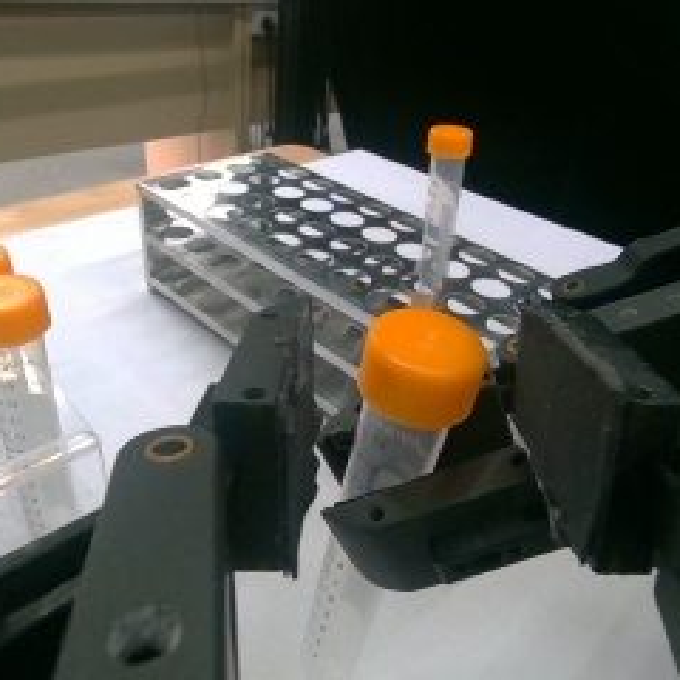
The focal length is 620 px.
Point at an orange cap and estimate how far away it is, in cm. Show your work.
Location: (423, 366)
Endpoints: (366, 349), (476, 385)
Size in the image = sqrt((476 - 366)^2 + (385 - 349)^2) = 116 px
Real size: about 1.9 cm
Depth = focal length * real size / size in the image = 620 * 1.9 / 116 = 10.2 cm
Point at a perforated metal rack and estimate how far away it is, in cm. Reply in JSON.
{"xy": [264, 233], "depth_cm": 31.1}
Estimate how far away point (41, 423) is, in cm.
17.9
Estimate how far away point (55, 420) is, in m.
0.183
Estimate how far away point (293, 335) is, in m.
0.094
